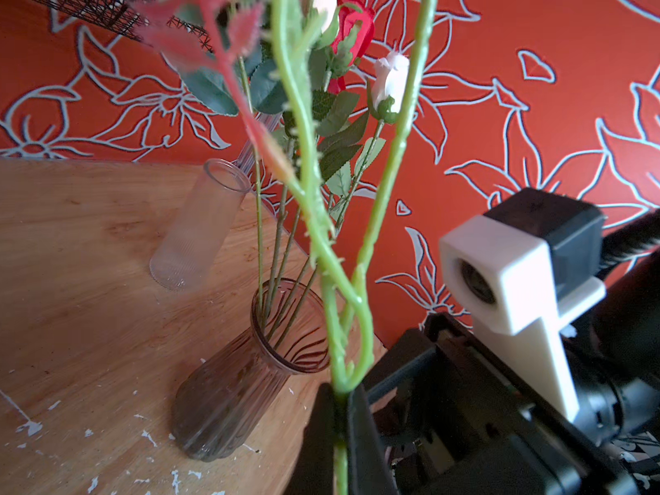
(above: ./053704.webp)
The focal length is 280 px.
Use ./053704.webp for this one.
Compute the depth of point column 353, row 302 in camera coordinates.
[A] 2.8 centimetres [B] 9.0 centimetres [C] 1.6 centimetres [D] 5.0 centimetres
[B]
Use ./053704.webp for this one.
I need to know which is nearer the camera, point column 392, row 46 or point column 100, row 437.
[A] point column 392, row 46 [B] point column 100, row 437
[B]
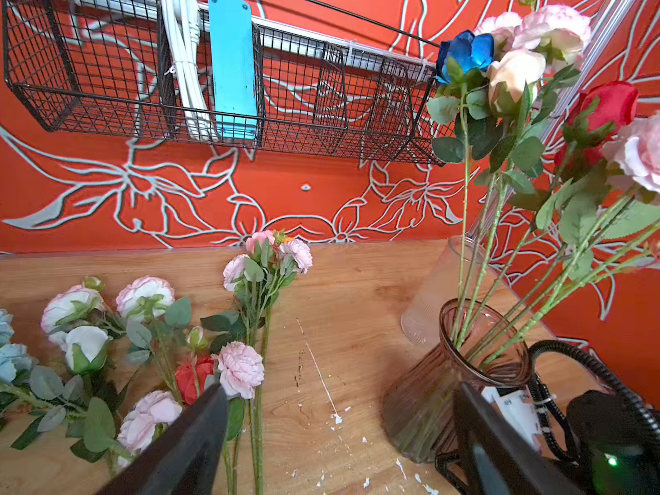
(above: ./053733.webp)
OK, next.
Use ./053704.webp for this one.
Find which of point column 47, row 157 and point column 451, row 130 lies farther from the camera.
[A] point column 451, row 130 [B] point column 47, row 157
[A]
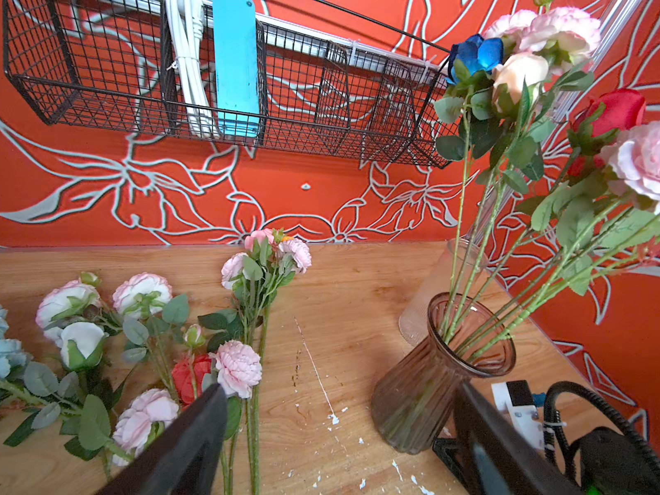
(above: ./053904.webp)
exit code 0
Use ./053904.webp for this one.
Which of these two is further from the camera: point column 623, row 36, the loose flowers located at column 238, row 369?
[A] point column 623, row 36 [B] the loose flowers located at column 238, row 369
[A]
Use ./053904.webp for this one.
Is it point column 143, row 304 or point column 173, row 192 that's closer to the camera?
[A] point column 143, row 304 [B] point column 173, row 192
[A]
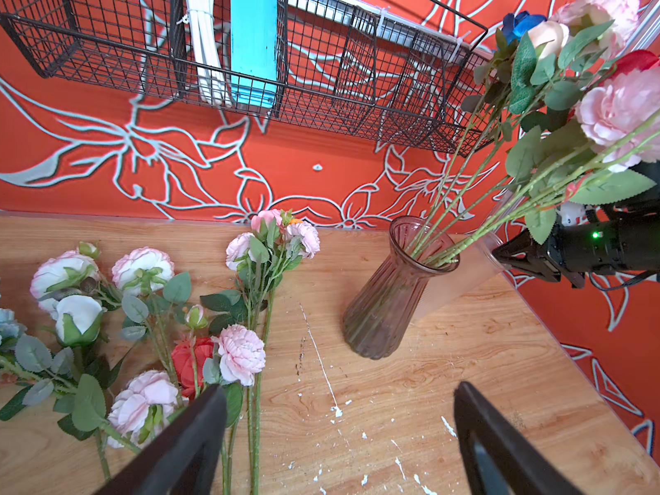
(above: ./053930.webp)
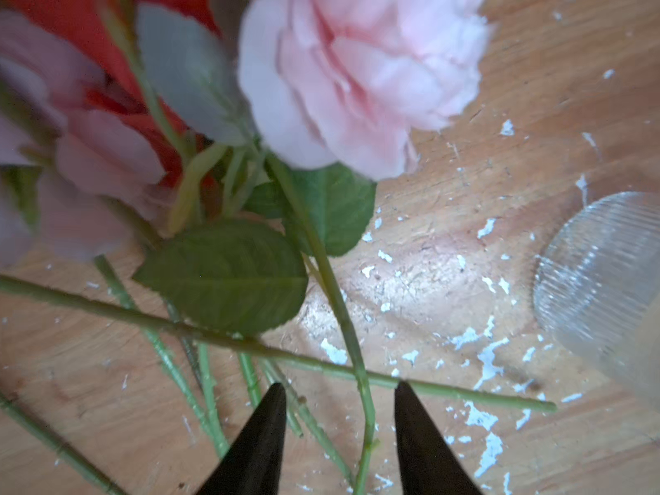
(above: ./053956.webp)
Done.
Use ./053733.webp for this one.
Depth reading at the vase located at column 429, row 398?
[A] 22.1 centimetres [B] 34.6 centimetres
[B]
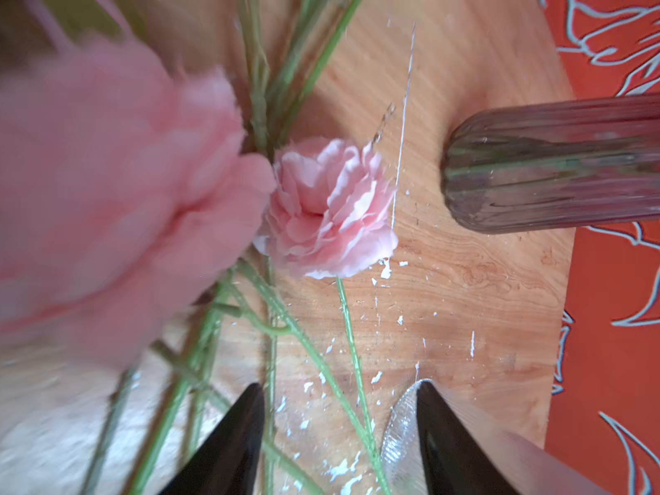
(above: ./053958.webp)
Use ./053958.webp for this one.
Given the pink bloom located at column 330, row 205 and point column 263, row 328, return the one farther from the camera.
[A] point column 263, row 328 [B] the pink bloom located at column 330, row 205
[A]
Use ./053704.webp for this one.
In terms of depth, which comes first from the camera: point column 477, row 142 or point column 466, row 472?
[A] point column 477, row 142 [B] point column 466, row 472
[B]
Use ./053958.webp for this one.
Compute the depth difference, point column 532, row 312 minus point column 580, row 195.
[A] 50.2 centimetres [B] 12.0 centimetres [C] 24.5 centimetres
[C]
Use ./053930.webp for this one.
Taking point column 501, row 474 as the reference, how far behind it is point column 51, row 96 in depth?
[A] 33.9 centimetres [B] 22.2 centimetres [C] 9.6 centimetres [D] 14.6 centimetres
[A]
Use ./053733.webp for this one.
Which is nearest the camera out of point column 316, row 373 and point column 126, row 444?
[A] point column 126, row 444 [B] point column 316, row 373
[A]
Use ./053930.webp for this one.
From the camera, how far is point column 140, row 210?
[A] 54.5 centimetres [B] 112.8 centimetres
[A]
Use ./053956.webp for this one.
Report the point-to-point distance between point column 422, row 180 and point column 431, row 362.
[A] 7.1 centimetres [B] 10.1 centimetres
[B]
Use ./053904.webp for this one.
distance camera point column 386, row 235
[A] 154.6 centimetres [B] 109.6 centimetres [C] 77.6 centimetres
[C]
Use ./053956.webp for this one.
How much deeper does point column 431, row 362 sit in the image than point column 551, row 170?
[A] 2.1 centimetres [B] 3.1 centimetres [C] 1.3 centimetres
[B]
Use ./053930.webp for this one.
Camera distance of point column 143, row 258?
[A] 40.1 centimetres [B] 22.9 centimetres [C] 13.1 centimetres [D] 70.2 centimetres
[A]
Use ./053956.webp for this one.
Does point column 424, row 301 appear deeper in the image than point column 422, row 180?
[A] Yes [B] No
[A]
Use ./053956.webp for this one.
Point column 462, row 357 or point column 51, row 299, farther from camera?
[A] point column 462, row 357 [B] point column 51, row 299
[A]
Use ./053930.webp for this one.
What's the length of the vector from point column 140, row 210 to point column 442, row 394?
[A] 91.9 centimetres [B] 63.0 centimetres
[B]
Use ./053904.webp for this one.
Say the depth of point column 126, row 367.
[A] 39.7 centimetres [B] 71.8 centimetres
[A]
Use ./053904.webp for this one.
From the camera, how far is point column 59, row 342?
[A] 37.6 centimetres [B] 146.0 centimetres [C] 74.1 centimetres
[A]
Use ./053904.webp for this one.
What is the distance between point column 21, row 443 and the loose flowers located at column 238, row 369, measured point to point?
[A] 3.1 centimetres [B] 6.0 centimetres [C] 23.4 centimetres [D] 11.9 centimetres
[C]
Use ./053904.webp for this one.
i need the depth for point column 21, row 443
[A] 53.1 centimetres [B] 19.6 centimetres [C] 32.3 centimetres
[C]
